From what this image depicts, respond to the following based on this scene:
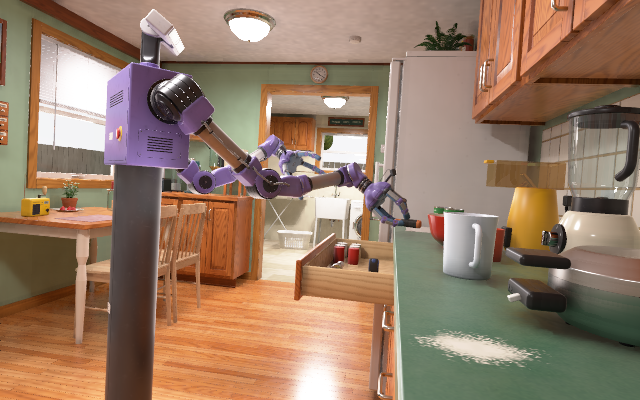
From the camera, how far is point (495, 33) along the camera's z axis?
1518mm

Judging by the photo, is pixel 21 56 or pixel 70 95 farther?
pixel 70 95

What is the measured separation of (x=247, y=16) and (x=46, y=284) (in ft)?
8.697

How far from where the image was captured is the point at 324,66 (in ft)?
13.846

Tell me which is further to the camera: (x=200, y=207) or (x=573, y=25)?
(x=200, y=207)

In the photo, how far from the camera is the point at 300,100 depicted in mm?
6223

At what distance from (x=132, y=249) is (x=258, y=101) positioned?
327.9 centimetres

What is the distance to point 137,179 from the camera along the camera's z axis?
4.293 ft

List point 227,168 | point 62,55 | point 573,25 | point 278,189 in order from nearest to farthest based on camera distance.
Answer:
1. point 573,25
2. point 278,189
3. point 227,168
4. point 62,55

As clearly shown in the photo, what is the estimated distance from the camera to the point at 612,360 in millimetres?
447

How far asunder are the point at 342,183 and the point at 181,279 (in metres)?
3.139

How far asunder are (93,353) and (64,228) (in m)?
0.786

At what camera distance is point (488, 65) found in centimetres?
157.5

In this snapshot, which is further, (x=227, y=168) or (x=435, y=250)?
(x=227, y=168)

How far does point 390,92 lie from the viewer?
2.034 meters

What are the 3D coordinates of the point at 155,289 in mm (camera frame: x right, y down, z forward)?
(-567, 309, 1393)

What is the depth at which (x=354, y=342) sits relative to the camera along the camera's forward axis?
282.7cm

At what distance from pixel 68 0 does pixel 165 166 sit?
2.685 metres

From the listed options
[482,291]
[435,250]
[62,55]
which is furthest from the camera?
[62,55]

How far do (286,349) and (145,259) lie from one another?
61.25 inches

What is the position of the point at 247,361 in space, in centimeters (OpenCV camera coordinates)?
(-43.6, 97.1, 242.8)

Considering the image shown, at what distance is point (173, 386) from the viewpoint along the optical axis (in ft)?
6.849

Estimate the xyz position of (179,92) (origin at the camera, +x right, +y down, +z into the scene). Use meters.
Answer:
(-0.396, -0.303, 1.138)
